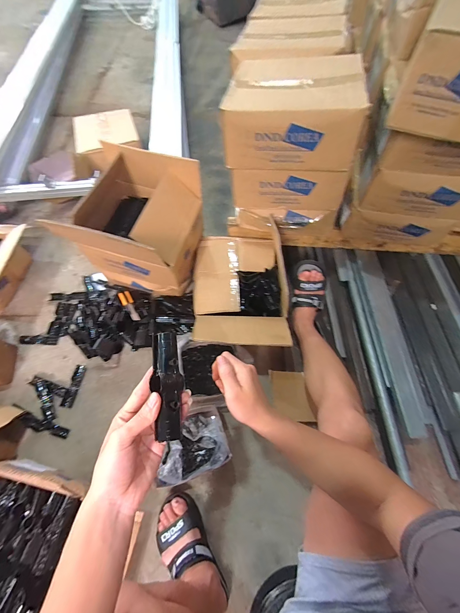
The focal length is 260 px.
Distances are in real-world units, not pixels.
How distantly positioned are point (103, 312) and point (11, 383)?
0.35 meters

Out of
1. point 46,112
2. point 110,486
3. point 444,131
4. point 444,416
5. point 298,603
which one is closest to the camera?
point 110,486

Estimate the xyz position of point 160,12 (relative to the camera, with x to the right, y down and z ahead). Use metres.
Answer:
(-0.502, -2.133, 1.849)

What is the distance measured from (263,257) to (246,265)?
0.393 ft

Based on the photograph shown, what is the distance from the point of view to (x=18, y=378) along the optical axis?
2.703 feet

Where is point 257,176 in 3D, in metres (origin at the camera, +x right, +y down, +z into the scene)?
(0.075, -0.348, 0.685)

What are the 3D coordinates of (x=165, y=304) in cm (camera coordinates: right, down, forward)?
(-23.0, -0.9, 90.4)

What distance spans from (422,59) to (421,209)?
0.34 metres

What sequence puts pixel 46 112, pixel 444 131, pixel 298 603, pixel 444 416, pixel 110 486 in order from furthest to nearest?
pixel 46 112 → pixel 444 416 → pixel 444 131 → pixel 298 603 → pixel 110 486

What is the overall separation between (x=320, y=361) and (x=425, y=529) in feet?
1.20

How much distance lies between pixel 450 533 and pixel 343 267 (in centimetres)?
79.3

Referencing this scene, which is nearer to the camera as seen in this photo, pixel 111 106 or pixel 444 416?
pixel 444 416

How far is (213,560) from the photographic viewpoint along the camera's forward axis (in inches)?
23.11

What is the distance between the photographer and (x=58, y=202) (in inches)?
46.26

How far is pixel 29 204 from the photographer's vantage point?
1142mm

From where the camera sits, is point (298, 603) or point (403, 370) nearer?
point (298, 603)

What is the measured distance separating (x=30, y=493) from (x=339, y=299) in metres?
1.02

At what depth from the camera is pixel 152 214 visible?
690mm

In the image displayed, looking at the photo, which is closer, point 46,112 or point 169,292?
point 169,292

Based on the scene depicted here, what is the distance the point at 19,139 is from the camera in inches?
47.42

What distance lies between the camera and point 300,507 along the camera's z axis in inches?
27.35

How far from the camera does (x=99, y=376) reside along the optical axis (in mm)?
825

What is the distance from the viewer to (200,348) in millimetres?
804
